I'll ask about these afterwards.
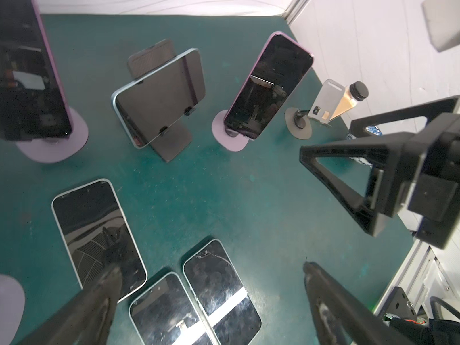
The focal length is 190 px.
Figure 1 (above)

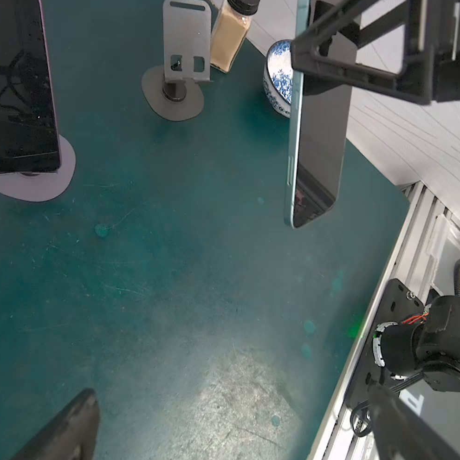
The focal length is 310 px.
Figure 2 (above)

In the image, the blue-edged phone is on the right.
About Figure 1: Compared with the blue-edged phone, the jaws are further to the right in the image.
